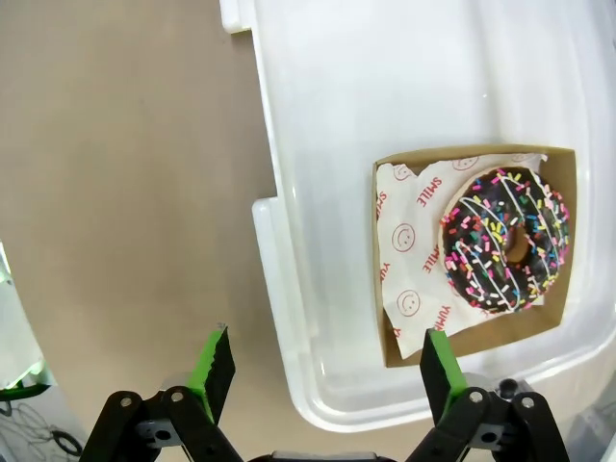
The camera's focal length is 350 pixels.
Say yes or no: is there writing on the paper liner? Yes, there is.
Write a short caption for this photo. A chocolate-frosted donut with colorful sprinkles sits in a paper-lined cardboard box inside a white plastic bin.
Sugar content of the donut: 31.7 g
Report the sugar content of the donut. The donut contains 31.7 g of sugar.
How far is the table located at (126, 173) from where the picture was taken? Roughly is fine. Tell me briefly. Looks like 8 inches.
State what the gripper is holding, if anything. The gripper is open and isn't holding anything.
